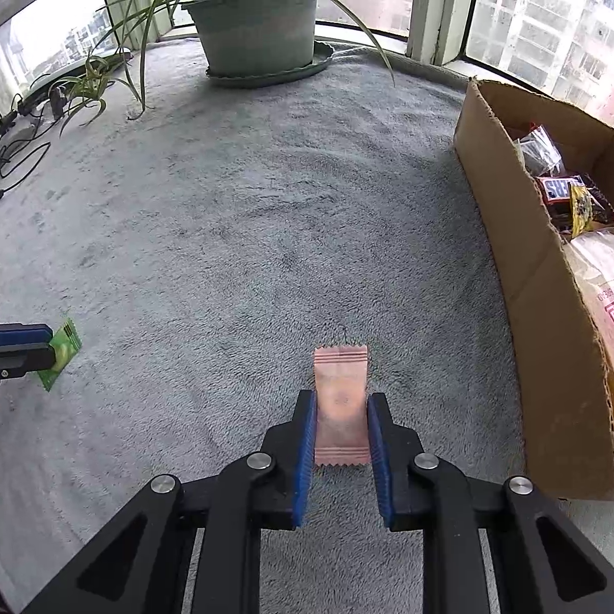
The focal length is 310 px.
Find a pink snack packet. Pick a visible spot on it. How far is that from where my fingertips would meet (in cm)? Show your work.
Where the fingertips would meet: pixel (340, 408), depth ≈ 12.9 cm
Pink snack packet: pixel (339, 392), depth ≈ 12.4 cm
Ahead = object depth - fingertip depth = 12.4 - 12.9 = -0.5 cm
Right of the fingertips ≈ 0.0 cm
Down from the fingertips ≈ -0.8 cm
Distance = sqrt(ahead^2 + right^2 + down^2) = sqrt((-0.5)^2 + 0.0^2 + (-0.8)^2) = 0.9 cm
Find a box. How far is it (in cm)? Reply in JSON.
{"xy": [539, 315], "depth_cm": 11.6}
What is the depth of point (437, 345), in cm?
14.5
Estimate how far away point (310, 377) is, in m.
0.140
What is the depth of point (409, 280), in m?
0.159
